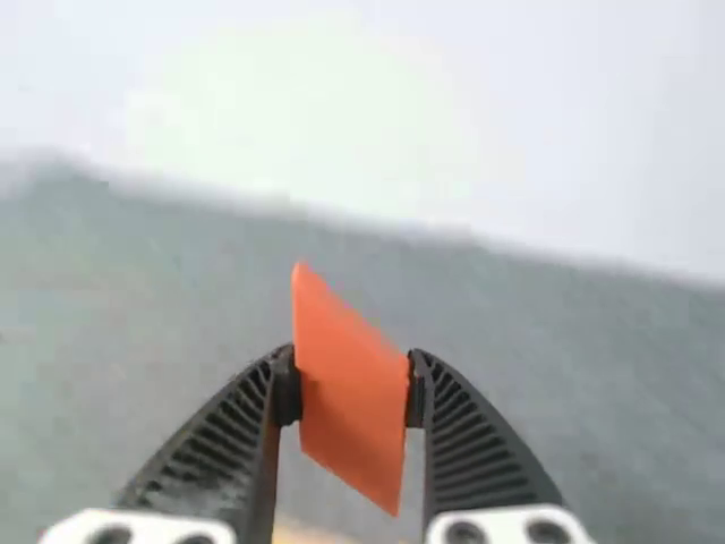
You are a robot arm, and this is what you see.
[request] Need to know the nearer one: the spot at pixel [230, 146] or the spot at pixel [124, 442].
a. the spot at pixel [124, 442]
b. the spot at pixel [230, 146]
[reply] a
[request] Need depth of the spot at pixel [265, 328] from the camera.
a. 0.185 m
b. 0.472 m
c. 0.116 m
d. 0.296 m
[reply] b
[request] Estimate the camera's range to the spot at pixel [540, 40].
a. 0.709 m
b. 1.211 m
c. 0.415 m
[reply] c
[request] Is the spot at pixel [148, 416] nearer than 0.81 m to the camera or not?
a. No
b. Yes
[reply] b
